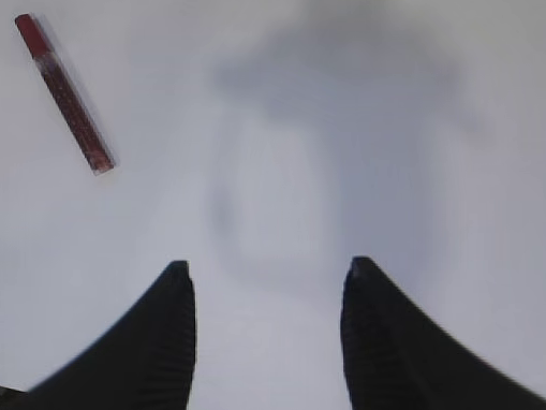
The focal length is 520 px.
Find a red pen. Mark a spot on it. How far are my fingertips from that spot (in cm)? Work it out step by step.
Where the fingertips would meet: pixel (265, 273), depth ≈ 12.1 cm
Red pen: pixel (65, 92), depth ≈ 38.2 cm
Forward = object depth − fingertip depth = 38.2 − 12.1 = 26.1 cm
Right of the fingertips ≈ -14.7 cm
Down from the fingertips ≈ -7.6 cm
Straight-line distance = √(forward² + right² + down²) = √(26.1² + (-14.7)² + (-7.6)²) = 30.9 cm
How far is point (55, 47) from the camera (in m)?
0.395
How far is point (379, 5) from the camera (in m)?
0.384
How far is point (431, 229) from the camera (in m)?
0.373
